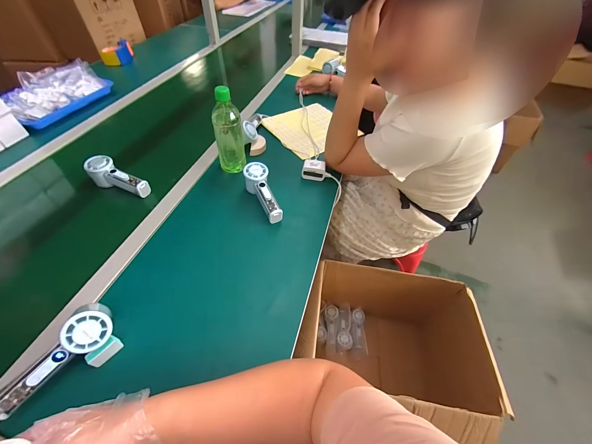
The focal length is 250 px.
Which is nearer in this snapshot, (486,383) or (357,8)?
(357,8)

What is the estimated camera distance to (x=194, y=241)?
54.7 centimetres

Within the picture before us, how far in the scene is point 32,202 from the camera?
2.559ft

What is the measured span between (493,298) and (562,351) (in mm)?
307

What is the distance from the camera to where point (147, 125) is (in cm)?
100.8

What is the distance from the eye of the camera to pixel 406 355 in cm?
103.9

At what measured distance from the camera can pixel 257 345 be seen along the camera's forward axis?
46.4 centimetres

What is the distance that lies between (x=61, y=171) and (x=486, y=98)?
1217 mm

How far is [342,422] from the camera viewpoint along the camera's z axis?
24.5 cm

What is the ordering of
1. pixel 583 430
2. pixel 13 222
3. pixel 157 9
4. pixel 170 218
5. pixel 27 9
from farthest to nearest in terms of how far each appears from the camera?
pixel 157 9, pixel 27 9, pixel 583 430, pixel 13 222, pixel 170 218

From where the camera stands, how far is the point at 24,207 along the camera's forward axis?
76.2 cm

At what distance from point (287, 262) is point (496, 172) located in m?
1.83

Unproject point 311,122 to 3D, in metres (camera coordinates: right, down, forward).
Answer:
(0.050, -0.325, 0.835)

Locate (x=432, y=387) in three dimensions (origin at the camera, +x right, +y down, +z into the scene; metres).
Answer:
(0.507, 0.615, 0.945)

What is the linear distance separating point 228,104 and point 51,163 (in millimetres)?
657

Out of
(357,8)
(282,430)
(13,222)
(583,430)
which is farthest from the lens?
(583,430)

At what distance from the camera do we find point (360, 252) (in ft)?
2.85

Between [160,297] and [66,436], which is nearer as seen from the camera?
[66,436]

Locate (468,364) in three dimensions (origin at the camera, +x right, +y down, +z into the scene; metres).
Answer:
(0.563, 0.465, 0.831)

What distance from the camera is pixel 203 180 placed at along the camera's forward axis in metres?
0.64

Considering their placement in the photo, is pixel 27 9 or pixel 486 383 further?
pixel 27 9

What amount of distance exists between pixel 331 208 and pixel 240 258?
0.785 ft

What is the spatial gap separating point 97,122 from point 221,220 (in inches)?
25.77
